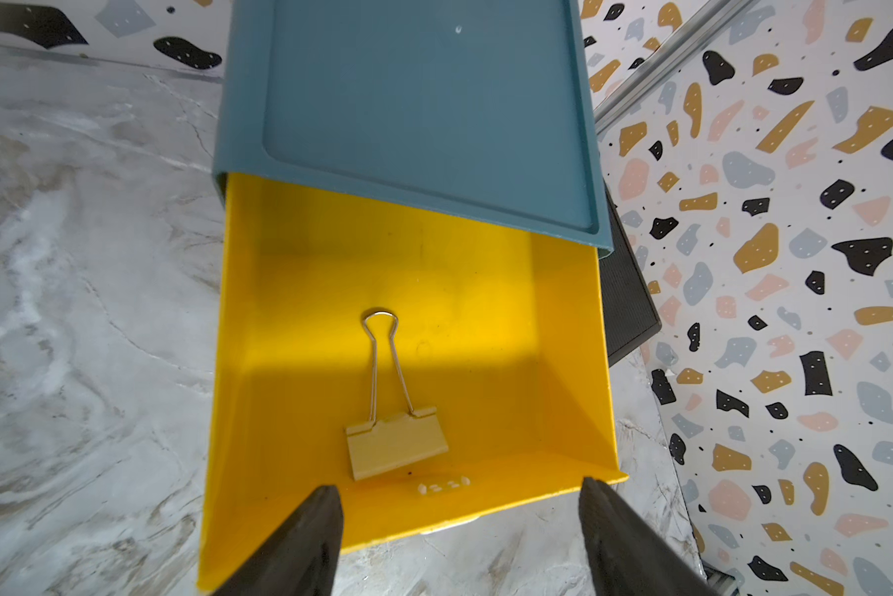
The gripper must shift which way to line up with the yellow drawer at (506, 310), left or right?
Right.
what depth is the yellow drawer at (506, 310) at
~21.6 centimetres.
